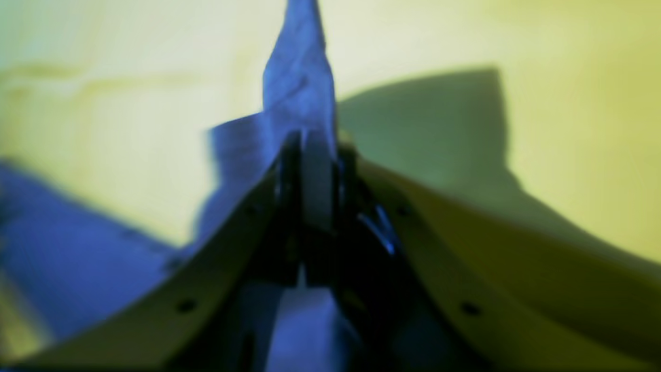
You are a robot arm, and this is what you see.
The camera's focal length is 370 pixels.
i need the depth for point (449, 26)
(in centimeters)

Approx. 14.8 cm

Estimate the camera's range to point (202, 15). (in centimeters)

Approx. 23.6 cm

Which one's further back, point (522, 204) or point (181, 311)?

Point (522, 204)

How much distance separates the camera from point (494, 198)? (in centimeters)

Approx. 13.7 cm

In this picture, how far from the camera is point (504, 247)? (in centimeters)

Approx. 13.0 cm

